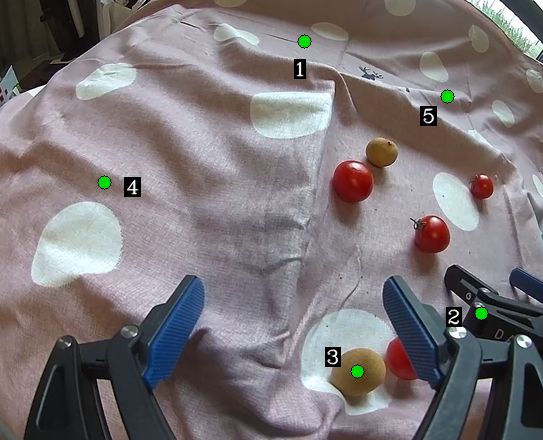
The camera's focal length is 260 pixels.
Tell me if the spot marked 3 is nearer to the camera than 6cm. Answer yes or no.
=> no
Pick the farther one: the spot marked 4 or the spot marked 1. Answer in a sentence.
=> Between the spot marked 4 and the spot marked 1, the greater distance from the camera belongs to the spot marked 1.
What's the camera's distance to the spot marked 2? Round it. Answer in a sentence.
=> Judging by eye, the spot marked 2 is 10cm from the camera.
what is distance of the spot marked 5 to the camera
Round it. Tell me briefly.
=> The camera is separated from the spot marked 5 by 29cm.
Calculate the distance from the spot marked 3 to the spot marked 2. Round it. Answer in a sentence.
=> The 3D distance between the spot marked 3 and the spot marked 2 comes to 7cm.
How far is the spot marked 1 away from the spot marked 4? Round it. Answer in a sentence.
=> The distance from the spot marked 1 to the spot marked 4 is 33cm.
